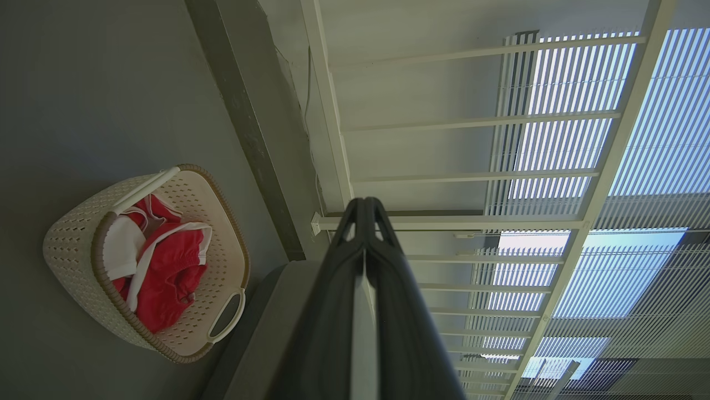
**I want to know how far pixel (509, 121) is from the camera. (in centimeters)**
80

**What is the direct line distance between the basket at (71, 249) and pixel (331, 99)? (in centimeters)**
67

**The basket at (71, 249) — depth? (in centimeters)**
30

**How far would I have to move to get from pixel (583, 271) to pixel (612, 41) in a straight line? (in centimeters)**
91

**Find the depth of pixel (331, 99). (in centimeters)**
81

**the depth at pixel (583, 271)? (in centimeters)**
112

